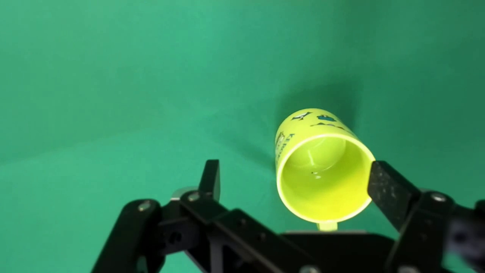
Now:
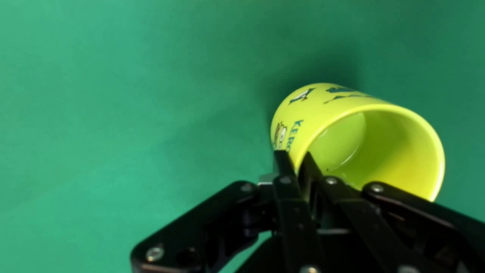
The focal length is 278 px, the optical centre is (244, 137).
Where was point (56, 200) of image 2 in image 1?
[155, 133]
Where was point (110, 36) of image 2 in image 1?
[217, 21]
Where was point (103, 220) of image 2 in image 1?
[183, 155]
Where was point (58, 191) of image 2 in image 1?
[158, 127]
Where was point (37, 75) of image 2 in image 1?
[161, 42]
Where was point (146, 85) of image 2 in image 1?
[235, 62]
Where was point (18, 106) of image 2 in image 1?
[144, 62]
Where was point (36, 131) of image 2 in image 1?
[152, 82]
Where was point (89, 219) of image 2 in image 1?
[174, 152]
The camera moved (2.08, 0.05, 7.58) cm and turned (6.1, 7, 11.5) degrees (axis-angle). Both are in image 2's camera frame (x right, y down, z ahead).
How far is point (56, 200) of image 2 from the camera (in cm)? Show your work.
Same point in image 1: (155, 133)
Lens distortion: small
With the camera's turn undone = (155, 133) rotated by (-6.1, -7, -11.5) degrees = (119, 185)
Parallax in x = 119 − 56 = 63 px
Pixels from centre = 119 − 244 = -125 px
Depth = (focal length × move right − pixels from centre × move ahead) / parallax = (278 × 2.08 − (-125) × 7.58) / 63 = (578.24 − (-947.5)) / 63 = 1525.74 / 63 = 24.2 cm
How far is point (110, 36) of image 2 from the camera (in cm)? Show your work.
Same point in image 1: (217, 21)
Lens distortion: small
With the camera's turn undone = (217, 21) rotated by (-6.1, -7, -11.5) degrees = (164, 63)
Parallax in x = 164 − 110 = 54 px
Pixels from centre = 164 − 244 = -80 px
Depth = (focal length × move right − pixels from centre × move ahead) / parallax = (278 × 2.08 − (-80) × 7.58) / 54 = (578.24 − (-606.4)) / 54 = 1184.64 / 54 = 21.9 cm
